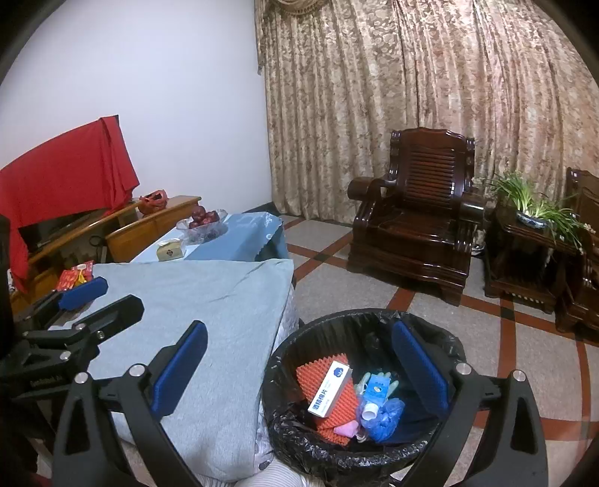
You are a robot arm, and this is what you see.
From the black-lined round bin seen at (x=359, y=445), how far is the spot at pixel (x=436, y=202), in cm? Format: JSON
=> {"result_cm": 164.9}
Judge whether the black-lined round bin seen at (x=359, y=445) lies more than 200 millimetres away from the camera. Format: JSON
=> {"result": true}
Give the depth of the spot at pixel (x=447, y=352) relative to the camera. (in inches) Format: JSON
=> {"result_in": 12.4}
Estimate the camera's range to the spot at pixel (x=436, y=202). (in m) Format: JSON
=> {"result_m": 1.465}
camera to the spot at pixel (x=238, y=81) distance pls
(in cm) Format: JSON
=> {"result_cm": 196.5}
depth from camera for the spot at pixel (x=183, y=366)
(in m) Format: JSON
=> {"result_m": 0.084}
